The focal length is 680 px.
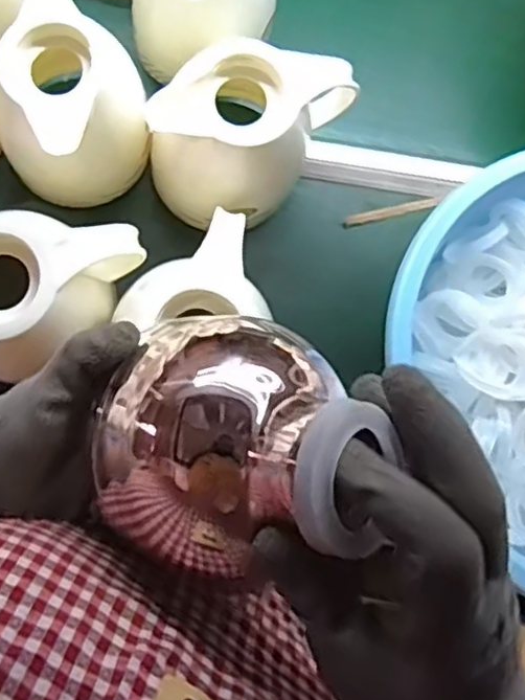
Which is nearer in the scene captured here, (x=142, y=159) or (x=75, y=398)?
(x=75, y=398)

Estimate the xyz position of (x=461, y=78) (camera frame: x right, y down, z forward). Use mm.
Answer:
(232, -318, 781)

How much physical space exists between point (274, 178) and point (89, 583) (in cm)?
37.8

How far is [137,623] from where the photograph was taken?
0.309 meters

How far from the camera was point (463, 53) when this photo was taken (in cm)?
77.5

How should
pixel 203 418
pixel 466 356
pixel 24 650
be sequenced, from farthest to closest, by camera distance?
pixel 466 356 > pixel 203 418 > pixel 24 650

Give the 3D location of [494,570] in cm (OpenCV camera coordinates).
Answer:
(7.9, 7.3, 27.4)

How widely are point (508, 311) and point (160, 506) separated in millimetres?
415

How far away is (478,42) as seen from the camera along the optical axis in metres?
0.770

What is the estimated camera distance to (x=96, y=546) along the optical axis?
35.5 centimetres

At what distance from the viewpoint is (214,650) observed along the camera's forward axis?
13.15 inches

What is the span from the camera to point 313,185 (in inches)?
27.54

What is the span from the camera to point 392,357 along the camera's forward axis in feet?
1.869

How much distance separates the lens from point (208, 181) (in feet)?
1.879

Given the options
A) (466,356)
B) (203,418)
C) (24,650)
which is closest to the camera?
(24,650)

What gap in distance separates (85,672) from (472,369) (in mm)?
439

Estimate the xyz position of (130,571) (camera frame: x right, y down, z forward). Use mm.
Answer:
(-66, 103, 351)

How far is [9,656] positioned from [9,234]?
30.1cm

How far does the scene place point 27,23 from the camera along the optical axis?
47.1cm

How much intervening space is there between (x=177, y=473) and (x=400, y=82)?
62.8cm

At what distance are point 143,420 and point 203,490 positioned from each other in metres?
0.041

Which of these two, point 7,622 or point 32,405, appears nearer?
point 7,622

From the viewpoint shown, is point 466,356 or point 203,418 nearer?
point 203,418
